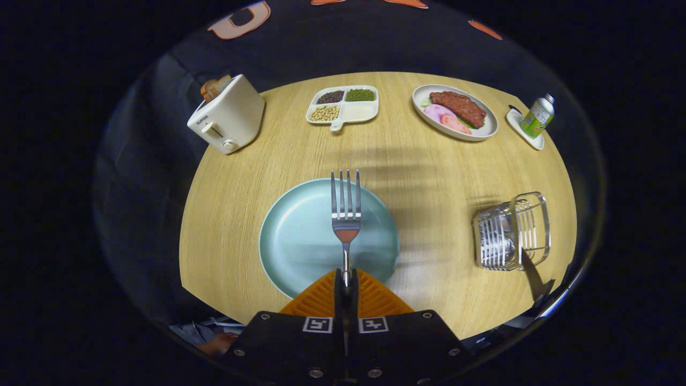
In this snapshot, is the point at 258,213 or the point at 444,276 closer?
the point at 444,276

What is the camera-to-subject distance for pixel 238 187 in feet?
1.14

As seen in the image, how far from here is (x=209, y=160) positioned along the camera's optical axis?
42.7cm

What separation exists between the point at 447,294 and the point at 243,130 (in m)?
0.56

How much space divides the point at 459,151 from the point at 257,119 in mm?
503

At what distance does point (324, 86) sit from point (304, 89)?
7.4cm

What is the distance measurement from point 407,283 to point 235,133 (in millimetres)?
497

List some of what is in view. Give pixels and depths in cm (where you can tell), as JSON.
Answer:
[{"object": "cream toaster", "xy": [228, 115], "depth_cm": 28.1}, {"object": "pale blue round plate", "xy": [300, 241], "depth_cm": 26.2}, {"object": "small green bottle", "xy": [537, 116]}, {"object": "silver wire cutlery holder", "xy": [509, 230]}]

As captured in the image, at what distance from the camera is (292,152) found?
1.140 ft

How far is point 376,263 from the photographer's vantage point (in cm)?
22.7

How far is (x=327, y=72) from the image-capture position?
511 mm

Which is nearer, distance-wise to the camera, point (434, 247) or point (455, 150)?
point (434, 247)

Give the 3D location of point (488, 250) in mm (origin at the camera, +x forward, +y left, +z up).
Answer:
(174, -196, -80)

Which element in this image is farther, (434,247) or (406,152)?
(406,152)

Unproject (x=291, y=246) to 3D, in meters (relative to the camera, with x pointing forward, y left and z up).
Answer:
(0.262, 0.088, -0.085)

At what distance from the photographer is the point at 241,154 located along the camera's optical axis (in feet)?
1.28

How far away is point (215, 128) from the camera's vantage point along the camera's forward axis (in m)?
0.29

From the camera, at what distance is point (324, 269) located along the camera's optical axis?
0.24m
